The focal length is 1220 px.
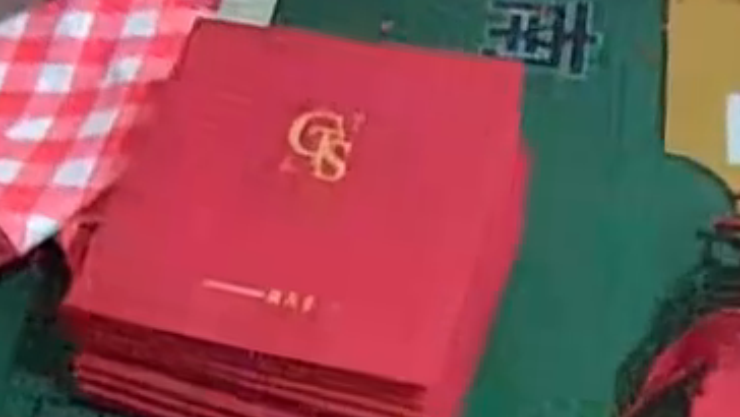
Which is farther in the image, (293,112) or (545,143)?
(545,143)

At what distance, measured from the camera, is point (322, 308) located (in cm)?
43.9

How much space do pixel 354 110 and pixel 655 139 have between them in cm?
16.4

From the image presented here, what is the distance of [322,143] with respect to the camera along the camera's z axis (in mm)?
466

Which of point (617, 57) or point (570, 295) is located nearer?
point (570, 295)

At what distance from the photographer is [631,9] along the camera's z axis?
2.016 feet

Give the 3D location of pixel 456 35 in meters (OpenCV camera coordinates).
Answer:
(0.043, -0.086, 0.605)

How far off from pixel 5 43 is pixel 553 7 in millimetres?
273

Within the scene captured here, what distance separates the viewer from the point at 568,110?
572mm

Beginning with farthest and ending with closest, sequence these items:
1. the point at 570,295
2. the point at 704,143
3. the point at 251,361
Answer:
1. the point at 704,143
2. the point at 570,295
3. the point at 251,361

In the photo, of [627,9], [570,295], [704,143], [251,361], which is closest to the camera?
[251,361]

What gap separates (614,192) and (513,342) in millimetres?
93

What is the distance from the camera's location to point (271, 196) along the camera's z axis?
46.0cm

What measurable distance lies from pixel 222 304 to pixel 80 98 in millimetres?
165

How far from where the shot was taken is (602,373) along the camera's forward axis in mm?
477

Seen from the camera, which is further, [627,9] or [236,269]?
[627,9]

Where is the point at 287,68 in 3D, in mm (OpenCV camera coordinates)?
(-33, -56, 484)

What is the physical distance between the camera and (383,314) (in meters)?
0.435

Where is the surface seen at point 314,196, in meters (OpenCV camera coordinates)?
(-0.021, -0.005, 0.457)

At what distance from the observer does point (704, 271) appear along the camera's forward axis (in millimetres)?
504

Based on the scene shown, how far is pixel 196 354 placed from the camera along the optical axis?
0.437m

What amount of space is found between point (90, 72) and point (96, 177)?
77 millimetres

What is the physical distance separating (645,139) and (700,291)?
9.1 centimetres
